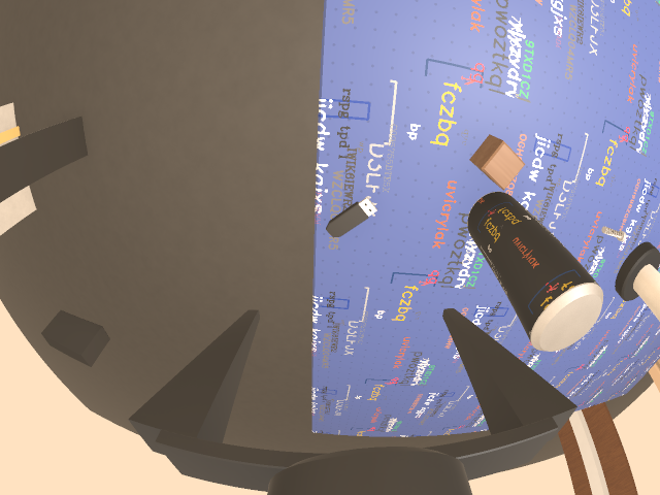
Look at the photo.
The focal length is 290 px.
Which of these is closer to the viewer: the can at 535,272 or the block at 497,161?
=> the can
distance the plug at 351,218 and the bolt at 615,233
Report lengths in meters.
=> About 0.306 meters, straight-line.
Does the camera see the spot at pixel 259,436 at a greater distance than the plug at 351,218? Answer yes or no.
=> Yes.
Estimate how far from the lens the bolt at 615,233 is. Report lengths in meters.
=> 0.206 meters, roughly.
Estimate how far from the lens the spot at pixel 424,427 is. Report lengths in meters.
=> Its depth is about 0.461 meters.
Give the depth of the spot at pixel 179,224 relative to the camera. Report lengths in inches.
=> About 40.0 inches.
